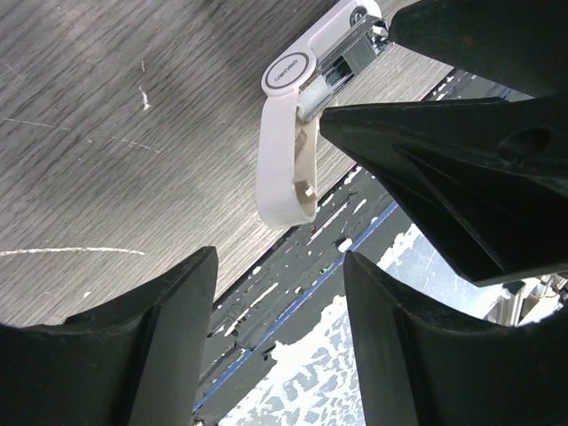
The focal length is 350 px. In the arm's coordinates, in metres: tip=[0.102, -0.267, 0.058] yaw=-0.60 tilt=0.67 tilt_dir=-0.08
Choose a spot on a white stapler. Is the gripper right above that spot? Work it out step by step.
White stapler: pixel (306, 77)
Going straight down, the gripper lands at: (228, 206)
Error right in the picture ≈ 0.025 m
Error up in the picture ≈ 0.067 m
Picture right, in the arm's axes = (cos(yaw), sin(yaw)) = (cos(-0.60), sin(-0.60)) = (0.825, -0.565)
Picture up, in the arm's axes = (-sin(yaw), cos(yaw)) = (0.565, 0.825)
Move = error right * picture right + error up * picture up = 0.025 * (0.825, -0.565) + 0.067 * (0.565, 0.825) = (0.058, 0.041) m
Goal = tip + move = (0.102, -0.267) + (0.058, 0.041) = (0.160, -0.226) m
Distance to move = sqrt(0.058^2 + 0.041^2) = 0.071 m
Lined up (within 0.02 m)? 0.071 >= 0.02, so no
